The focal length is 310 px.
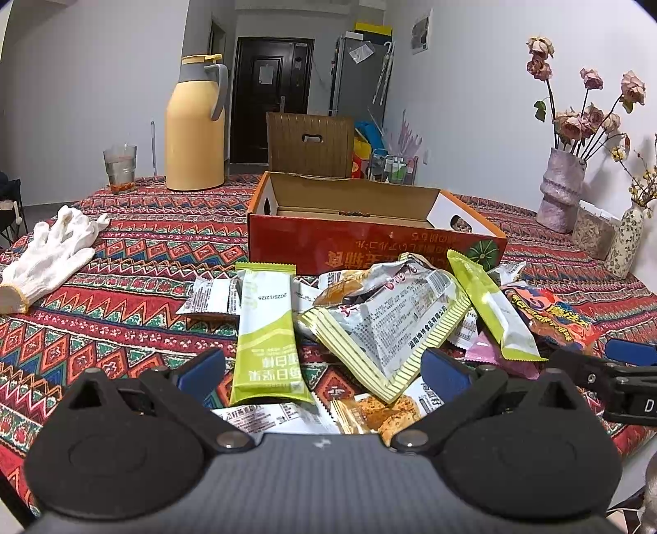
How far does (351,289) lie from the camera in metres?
0.235

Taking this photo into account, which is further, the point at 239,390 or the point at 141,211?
the point at 141,211

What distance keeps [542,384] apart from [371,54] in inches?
131.72

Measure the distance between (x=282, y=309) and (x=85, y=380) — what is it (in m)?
0.176

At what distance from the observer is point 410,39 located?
2.015m

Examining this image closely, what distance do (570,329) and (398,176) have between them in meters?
1.984

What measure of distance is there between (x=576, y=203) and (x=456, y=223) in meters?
0.546

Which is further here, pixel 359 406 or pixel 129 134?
pixel 129 134

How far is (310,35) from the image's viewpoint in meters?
3.593

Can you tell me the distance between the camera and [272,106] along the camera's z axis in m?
4.228

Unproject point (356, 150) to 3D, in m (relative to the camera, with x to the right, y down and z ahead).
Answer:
(0.294, -1.120, 2.607)

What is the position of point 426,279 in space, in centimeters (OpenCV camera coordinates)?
(9.1, 0.4, 26.5)

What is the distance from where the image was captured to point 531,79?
0.842 m

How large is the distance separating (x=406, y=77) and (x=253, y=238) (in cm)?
263.2

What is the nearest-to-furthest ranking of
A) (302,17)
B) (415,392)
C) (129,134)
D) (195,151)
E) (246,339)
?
(415,392) → (246,339) → (195,151) → (129,134) → (302,17)

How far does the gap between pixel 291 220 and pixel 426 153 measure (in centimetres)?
194.2

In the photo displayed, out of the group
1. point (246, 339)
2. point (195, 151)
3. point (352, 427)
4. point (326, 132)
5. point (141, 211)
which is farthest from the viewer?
point (326, 132)

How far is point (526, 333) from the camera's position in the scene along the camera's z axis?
219mm

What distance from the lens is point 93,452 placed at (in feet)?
0.137

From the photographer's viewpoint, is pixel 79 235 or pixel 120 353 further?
pixel 79 235

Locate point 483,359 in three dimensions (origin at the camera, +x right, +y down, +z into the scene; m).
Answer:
(0.139, 0.074, 0.234)

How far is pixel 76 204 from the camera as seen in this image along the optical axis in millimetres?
509

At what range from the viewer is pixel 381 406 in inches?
7.19
